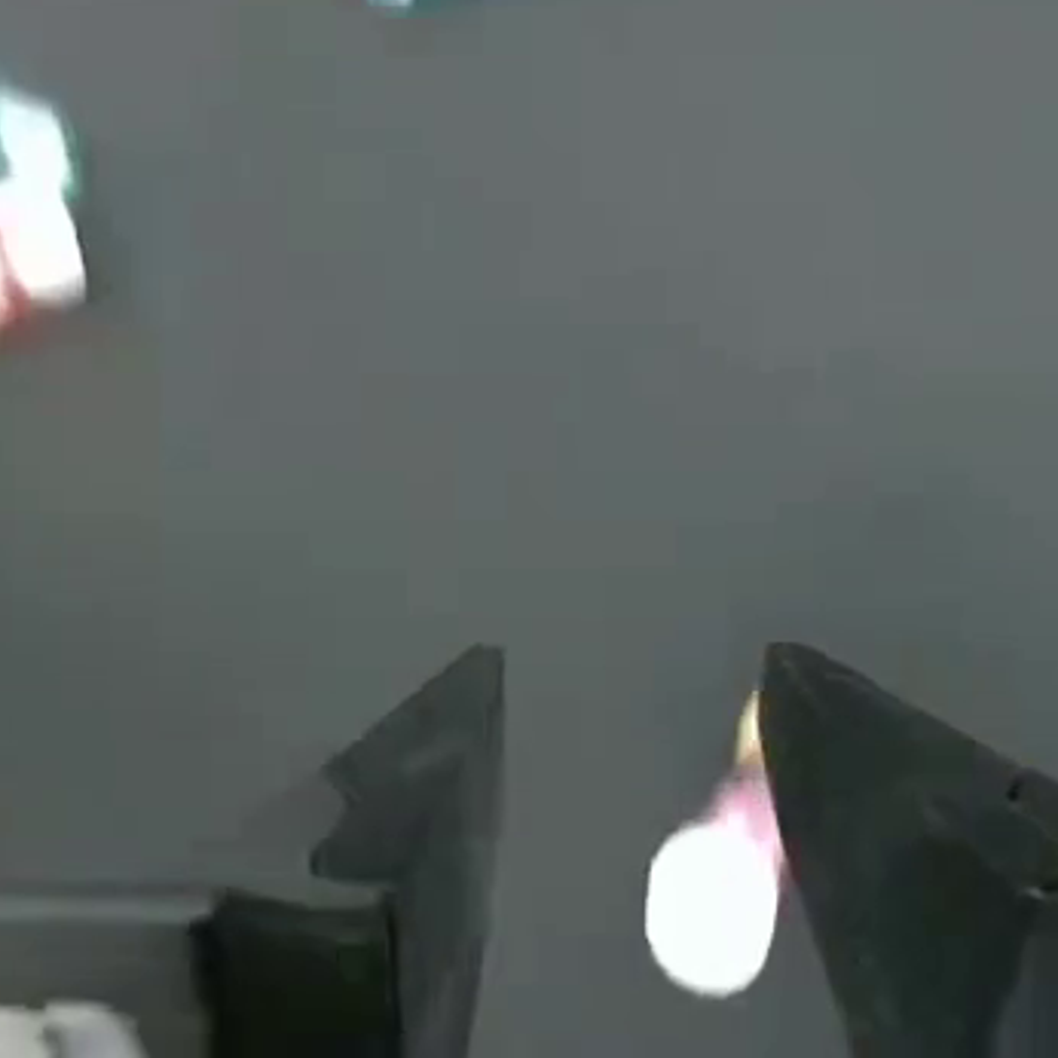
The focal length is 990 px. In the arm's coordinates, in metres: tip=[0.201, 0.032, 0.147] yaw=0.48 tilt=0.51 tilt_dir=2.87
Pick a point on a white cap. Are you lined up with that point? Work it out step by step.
White cap: pixel (710, 876)
Spot straight below the gripper: (811, 575)
Error right in the image ≈ -0.024 m
Error up in the image ≈ -0.080 m
Image right, in the arm's axes = (cos(yaw), sin(yaw)) = (cos(0.48), sin(0.48)) = (0.887, 0.462)
Image up, in the arm's axes = (-sin(yaw), cos(yaw)) = (-0.462, 0.887)
Move = error right * image right + error up * image up = -0.024 * (0.887, 0.462) + (-0.080) * (-0.462, 0.887) = (0.016, -0.082) m
Target = tip + move = (0.201, 0.032) + (0.016, -0.082) = (0.217, -0.050) m
Distance to move = sqrt(0.016^2 + (-0.082)^2) = 0.084 m
Lined up (within 0.02 m)? 0.084 >= 0.02, so no
